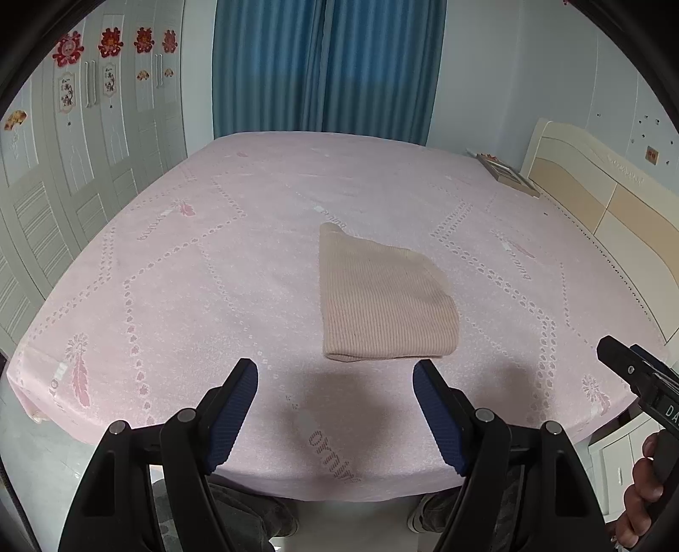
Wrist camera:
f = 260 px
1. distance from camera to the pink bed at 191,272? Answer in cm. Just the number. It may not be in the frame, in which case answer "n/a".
46.5
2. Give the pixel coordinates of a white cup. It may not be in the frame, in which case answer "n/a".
n/a
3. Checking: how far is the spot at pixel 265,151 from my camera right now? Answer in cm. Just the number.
106.6
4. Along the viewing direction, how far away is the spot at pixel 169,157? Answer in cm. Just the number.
175.5
